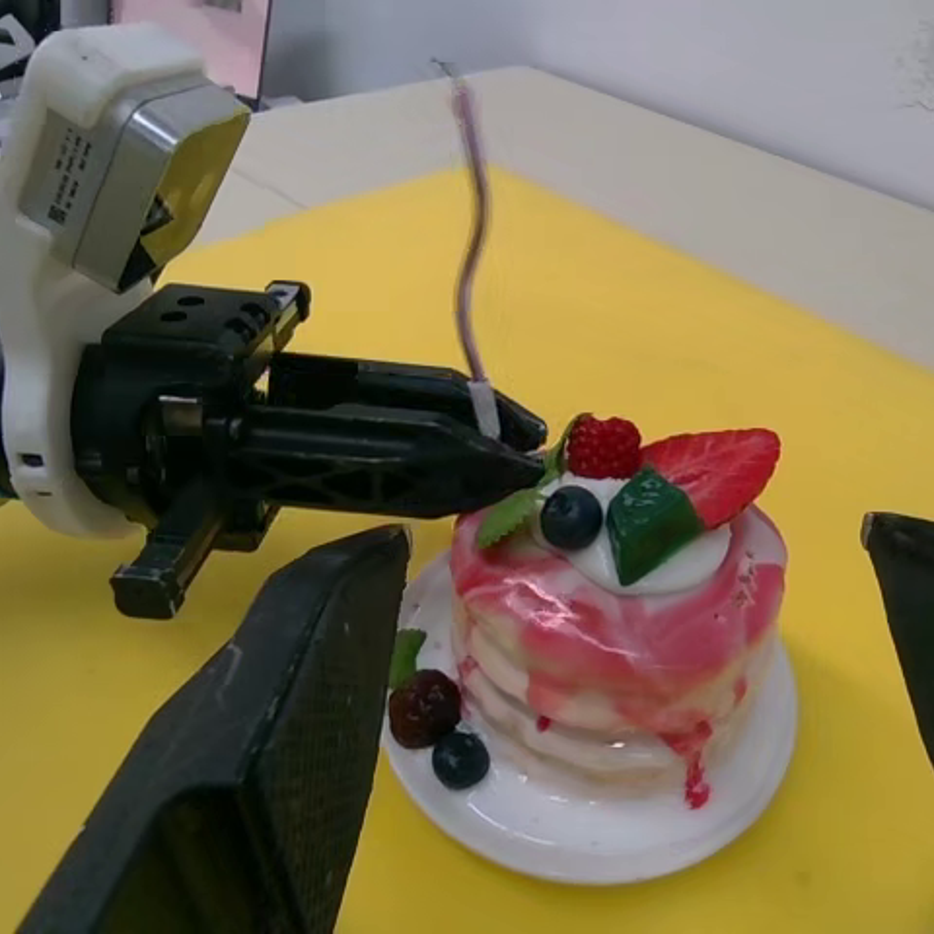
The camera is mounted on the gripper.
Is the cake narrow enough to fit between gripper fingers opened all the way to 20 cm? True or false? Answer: True
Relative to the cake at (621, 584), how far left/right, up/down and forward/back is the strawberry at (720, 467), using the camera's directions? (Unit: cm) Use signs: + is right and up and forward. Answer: (+2.5, +2.6, +1.5)
